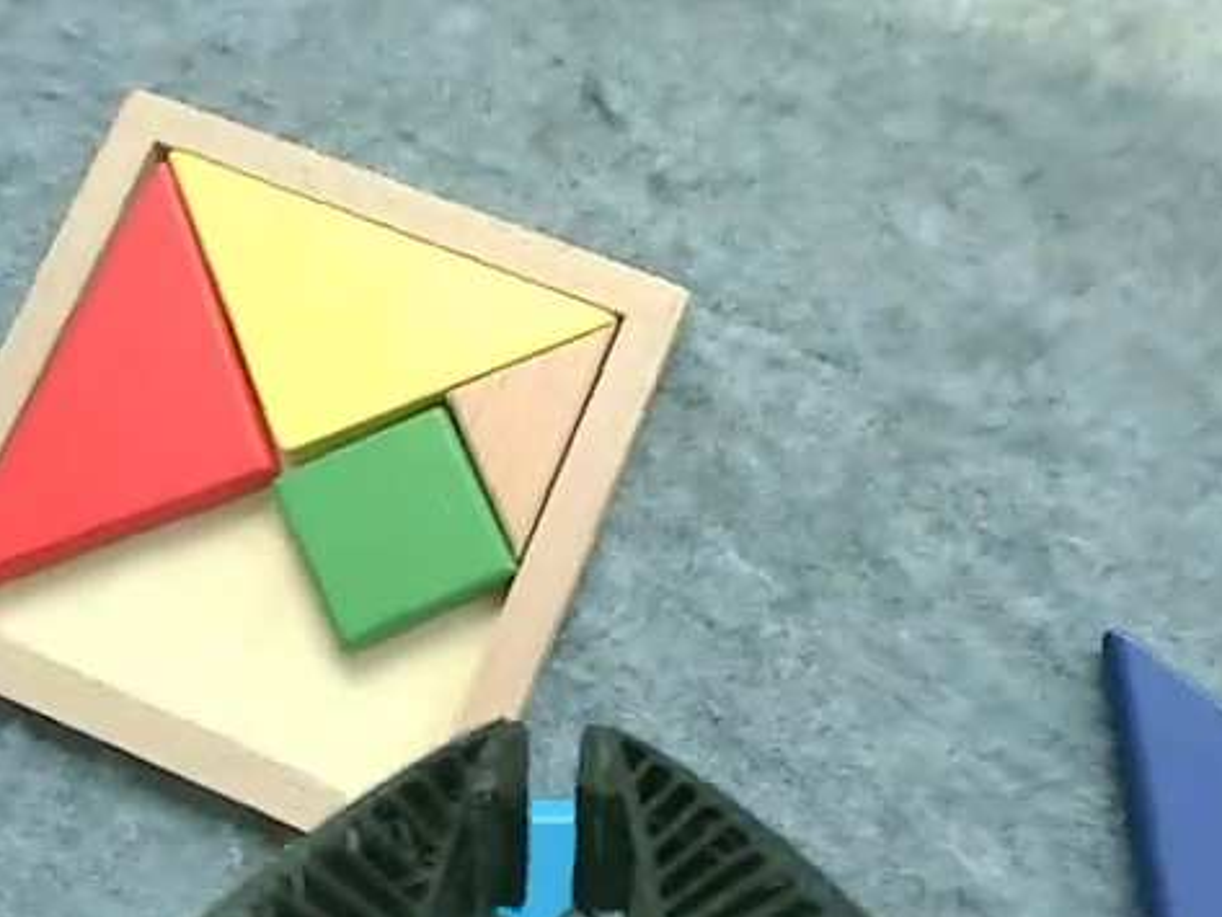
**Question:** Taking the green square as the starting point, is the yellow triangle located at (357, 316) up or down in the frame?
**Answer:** Up.

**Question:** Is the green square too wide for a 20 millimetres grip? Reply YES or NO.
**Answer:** YES.

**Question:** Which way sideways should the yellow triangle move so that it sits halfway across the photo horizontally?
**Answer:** Right.

